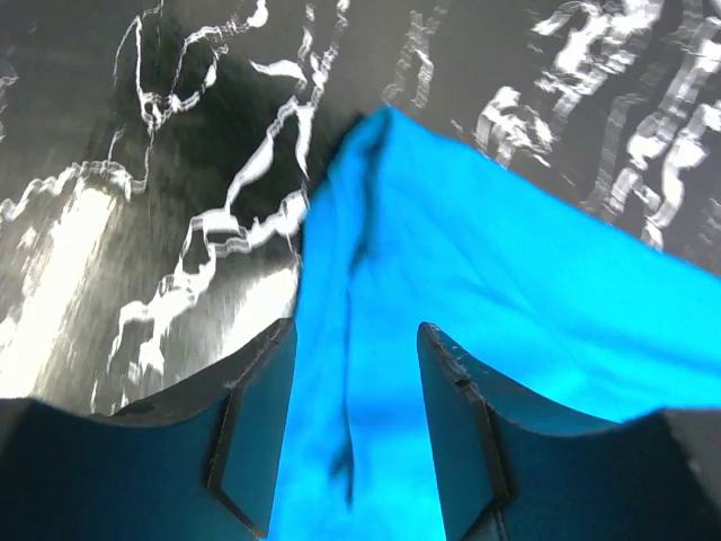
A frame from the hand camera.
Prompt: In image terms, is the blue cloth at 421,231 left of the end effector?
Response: no

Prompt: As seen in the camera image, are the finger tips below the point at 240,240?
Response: yes

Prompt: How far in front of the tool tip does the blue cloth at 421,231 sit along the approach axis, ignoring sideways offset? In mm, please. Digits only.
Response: 84

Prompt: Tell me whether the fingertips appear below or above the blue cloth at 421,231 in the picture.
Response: below

